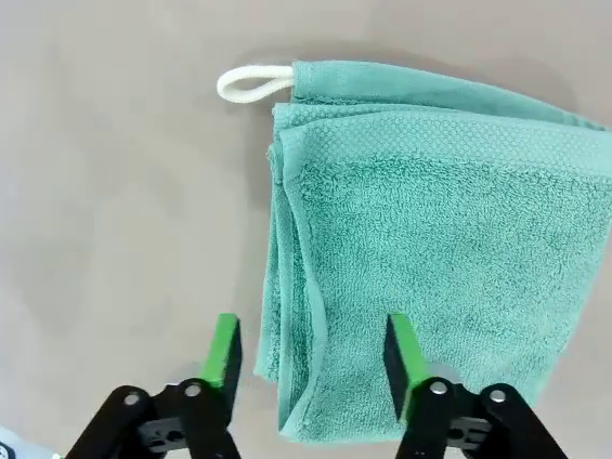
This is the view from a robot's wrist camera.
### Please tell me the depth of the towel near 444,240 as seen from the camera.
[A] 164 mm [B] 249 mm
A

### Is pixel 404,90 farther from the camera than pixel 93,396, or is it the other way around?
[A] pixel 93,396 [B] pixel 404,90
A

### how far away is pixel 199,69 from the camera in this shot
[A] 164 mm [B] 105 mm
A

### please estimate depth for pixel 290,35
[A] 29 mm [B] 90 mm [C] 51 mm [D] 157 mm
D

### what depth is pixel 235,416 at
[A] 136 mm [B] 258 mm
B

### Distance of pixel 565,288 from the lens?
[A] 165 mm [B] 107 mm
A

